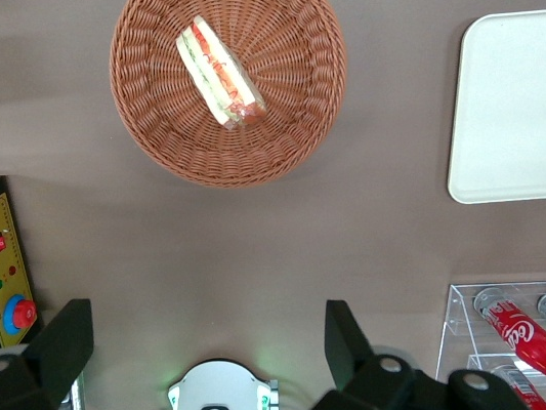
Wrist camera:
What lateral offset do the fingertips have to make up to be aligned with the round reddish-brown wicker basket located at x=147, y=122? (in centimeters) Left by 11.3 cm.
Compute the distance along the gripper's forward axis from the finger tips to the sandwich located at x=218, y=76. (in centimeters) Around 31.0 cm.
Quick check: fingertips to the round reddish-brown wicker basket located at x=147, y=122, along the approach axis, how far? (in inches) Around 15.2 in.
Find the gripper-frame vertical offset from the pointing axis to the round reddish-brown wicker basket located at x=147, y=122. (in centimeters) Up by 6.5 cm.
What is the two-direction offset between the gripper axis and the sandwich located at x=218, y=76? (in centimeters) Left by 1.2 cm and up by 11.8 cm.
